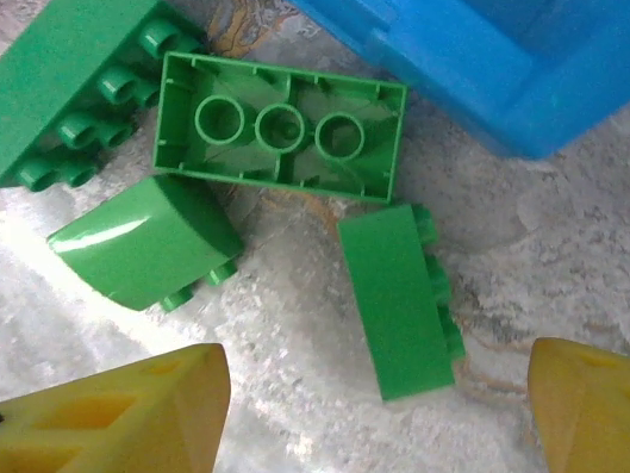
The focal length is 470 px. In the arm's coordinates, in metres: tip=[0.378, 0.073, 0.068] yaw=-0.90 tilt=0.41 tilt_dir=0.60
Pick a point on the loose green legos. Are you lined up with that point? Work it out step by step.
Loose green legos: at (278, 126)
Going straight down, the gripper lands at: (375, 325)
Error right in the image ≈ -0.026 m
Error up in the image ≈ 0.053 m
Image right, in the arm's axes = (cos(yaw), sin(yaw)) = (cos(-0.90), sin(-0.90)) = (0.622, -0.783)
Image up, in the arm's axes = (-sin(yaw), cos(yaw)) = (0.783, 0.622)
Move = error right * image right + error up * image up = -0.026 * (0.622, -0.783) + 0.053 * (0.783, 0.622) = (0.025, 0.053) m
Target = tip + move = (0.378, 0.073) + (0.025, 0.053) = (0.403, 0.126) m
Distance to move = sqrt(0.025^2 + 0.053^2) = 0.059 m
Lined up (within 0.02 m)? 0.059 >= 0.02, so no
